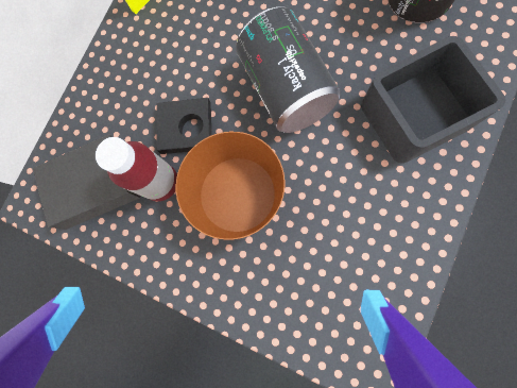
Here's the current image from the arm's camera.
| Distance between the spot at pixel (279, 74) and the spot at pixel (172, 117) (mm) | 140 mm |
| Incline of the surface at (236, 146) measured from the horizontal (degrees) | 78 deg |
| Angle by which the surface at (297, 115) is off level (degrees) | 89 deg |
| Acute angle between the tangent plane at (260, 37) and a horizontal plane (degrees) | 24 deg |
